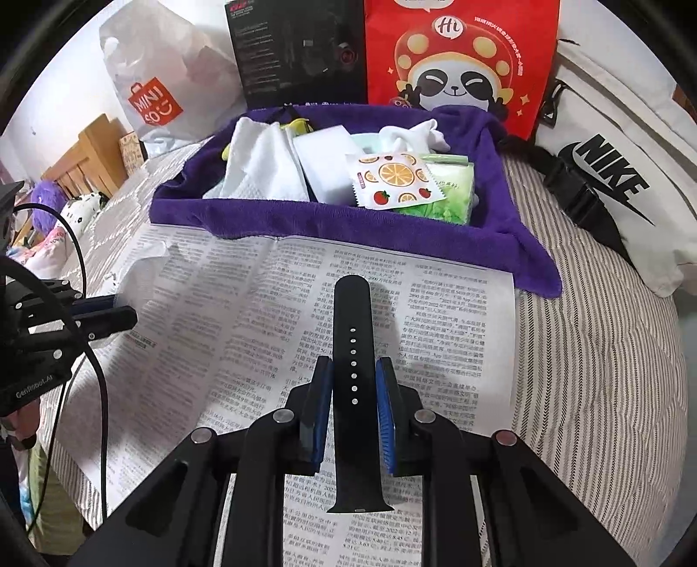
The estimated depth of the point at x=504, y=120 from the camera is 245 mm.
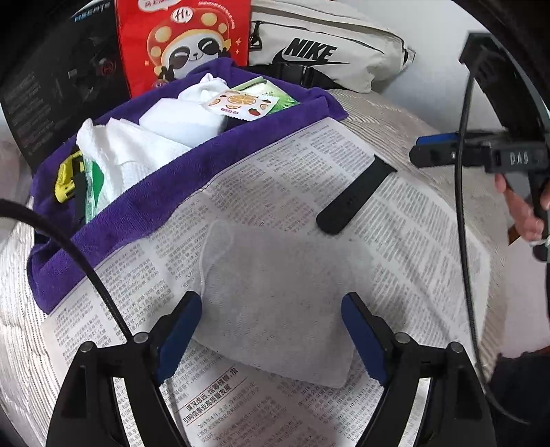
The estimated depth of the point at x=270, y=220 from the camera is 147 mm.
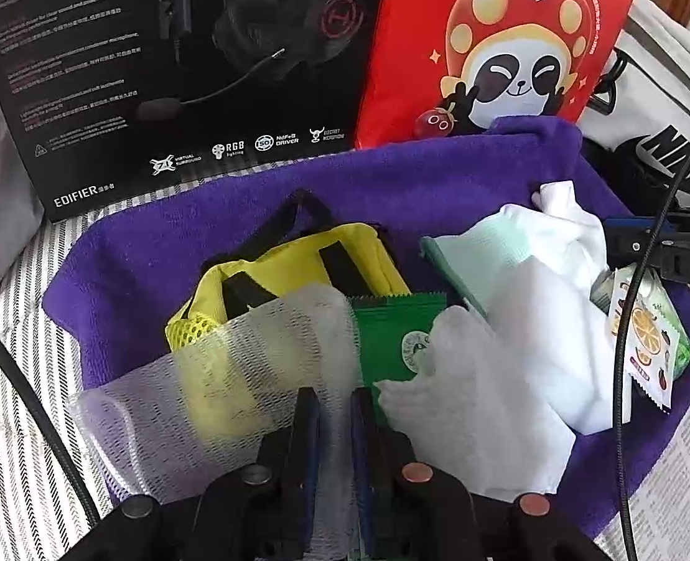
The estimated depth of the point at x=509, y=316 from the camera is 142 mm.
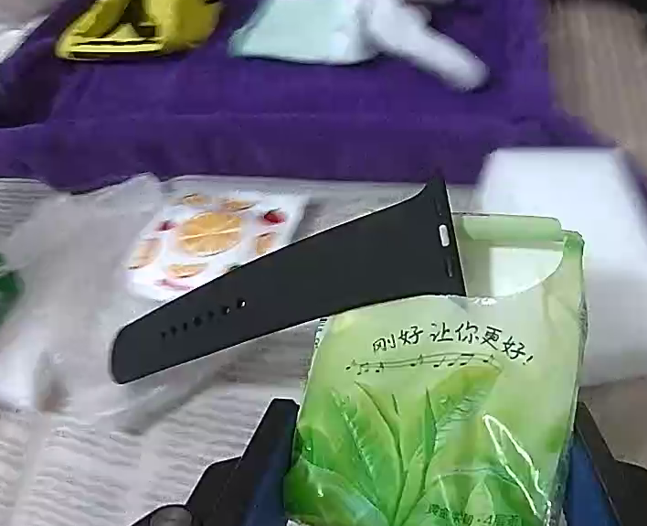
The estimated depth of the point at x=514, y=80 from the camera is 234 mm.
